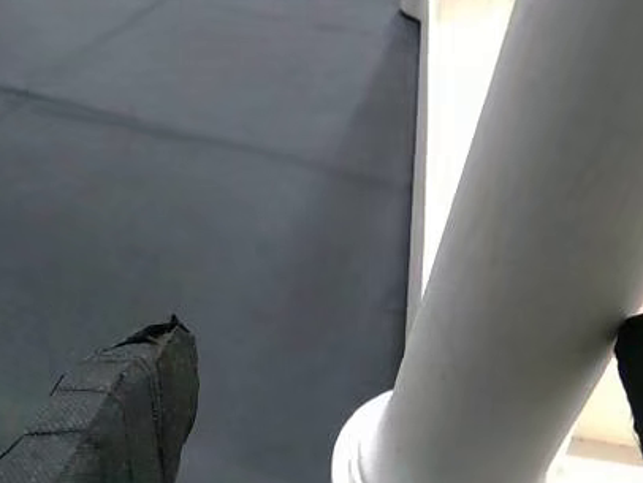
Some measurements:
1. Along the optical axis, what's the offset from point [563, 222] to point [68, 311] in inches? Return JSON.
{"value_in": 5.4}
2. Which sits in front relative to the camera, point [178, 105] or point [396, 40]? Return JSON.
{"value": "point [178, 105]"}
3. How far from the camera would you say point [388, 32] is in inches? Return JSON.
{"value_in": 19.7}
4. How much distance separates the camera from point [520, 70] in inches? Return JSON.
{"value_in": 3.6}
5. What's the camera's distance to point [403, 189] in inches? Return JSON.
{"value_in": 12.7}
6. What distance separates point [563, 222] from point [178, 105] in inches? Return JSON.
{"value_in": 12.0}
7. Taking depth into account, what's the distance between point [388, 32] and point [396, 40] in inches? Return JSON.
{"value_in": 0.6}
